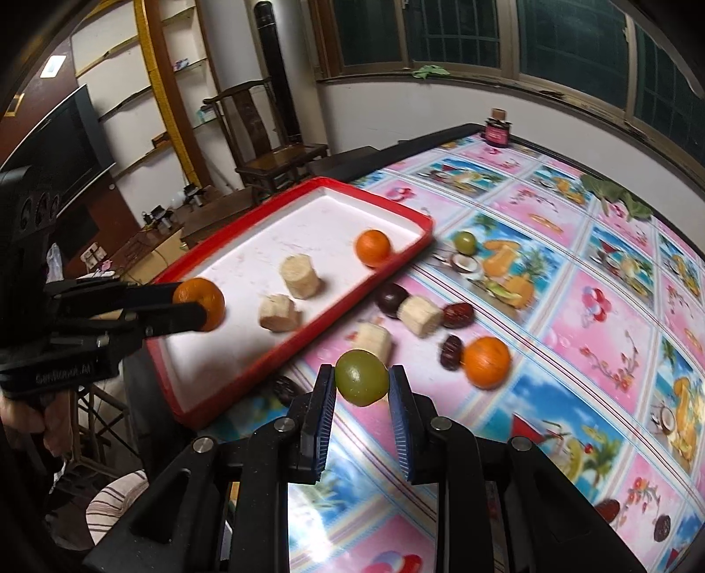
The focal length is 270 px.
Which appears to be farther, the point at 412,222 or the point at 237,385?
the point at 412,222

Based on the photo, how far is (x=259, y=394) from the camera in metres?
0.197

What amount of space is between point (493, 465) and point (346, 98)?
2.091 metres

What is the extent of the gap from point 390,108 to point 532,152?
1.284m

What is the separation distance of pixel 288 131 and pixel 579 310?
1.911 meters

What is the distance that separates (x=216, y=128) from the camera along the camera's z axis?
1425 mm

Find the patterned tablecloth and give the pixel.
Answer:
[594,309]

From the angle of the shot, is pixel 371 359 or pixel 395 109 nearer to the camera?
pixel 371 359

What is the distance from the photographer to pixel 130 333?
0.102 m

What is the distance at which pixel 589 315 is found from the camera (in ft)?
0.649

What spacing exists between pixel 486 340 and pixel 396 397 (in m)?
0.109

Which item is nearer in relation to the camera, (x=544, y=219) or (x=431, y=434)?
(x=431, y=434)

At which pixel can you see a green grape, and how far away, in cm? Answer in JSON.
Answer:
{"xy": [361, 377], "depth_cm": 11.3}

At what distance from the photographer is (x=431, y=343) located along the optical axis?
211 millimetres

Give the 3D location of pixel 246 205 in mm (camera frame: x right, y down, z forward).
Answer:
(-489, -425, 1049)

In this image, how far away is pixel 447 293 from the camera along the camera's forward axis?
24.1 cm

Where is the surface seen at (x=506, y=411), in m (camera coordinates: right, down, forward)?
(0.106, 0.079, 0.165)

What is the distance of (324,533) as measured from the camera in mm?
125

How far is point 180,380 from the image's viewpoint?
0.682 feet
